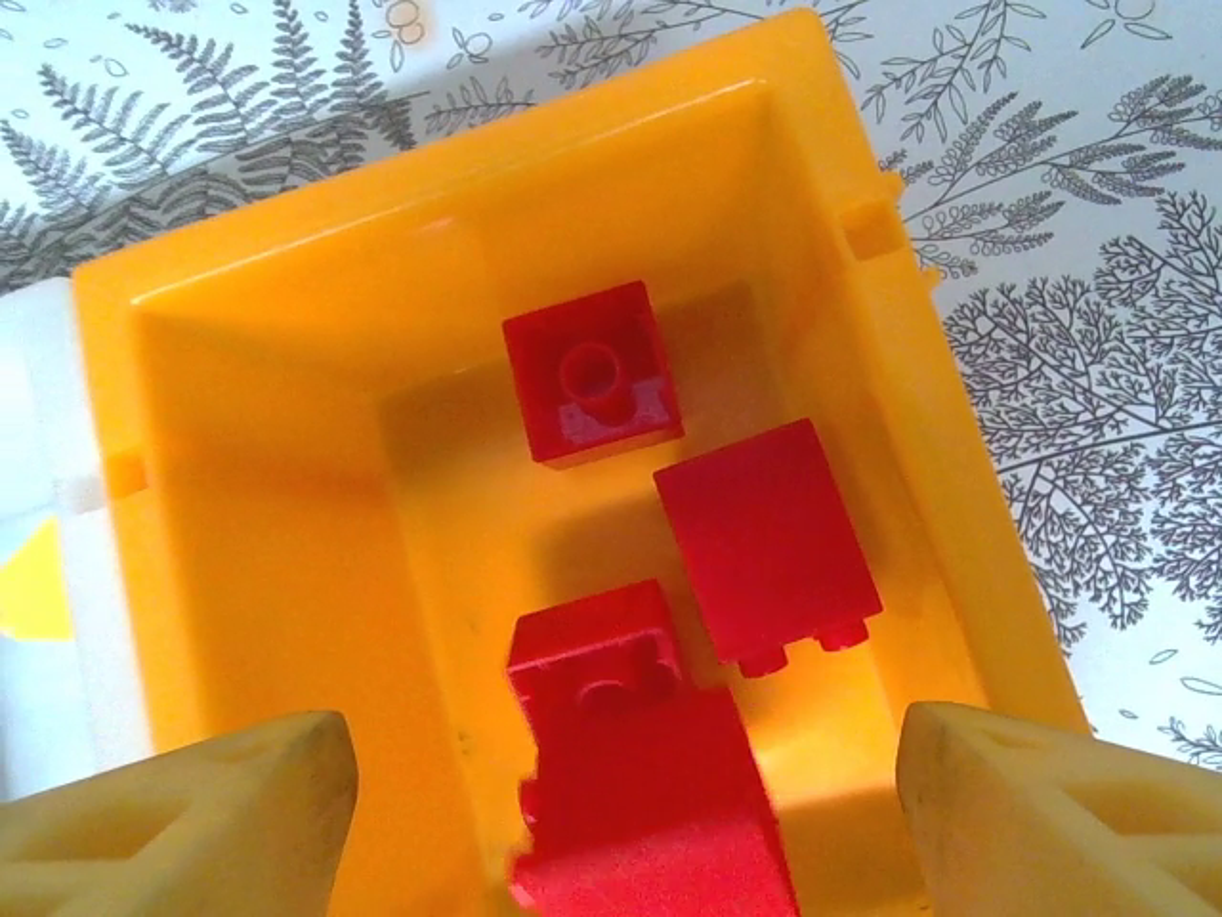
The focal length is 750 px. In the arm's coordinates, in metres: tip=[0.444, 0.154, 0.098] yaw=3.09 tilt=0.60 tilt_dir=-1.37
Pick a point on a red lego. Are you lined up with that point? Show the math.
Red lego: pixel (774, 562)
Going straight down, the gripper lands at: (668, 677)
Gap right in the image ≈ 0.021 m
Gap up in the image ≈ 0.022 m
Image right, in the arm's axes = (cos(yaw), sin(yaw)) = (cos(3.09), sin(3.09)) = (-0.999, 0.052)
Image up, in the arm's axes = (-sin(yaw), cos(yaw)) = (-0.052, -0.999)
Move = gap right × image right + gap up × image up = 0.021 × (-0.999, 0.052) + 0.022 × (-0.052, -0.999) = (-0.022, -0.021) m
Goal = tip + move = (0.444, 0.154) + (-0.022, -0.021) = (0.422, 0.133) m
Distance to move = √((-0.022)² + (-0.021)²) = 0.030 m
Lined up (within 0.02 m)? 0.030 ≥ 0.02, so no
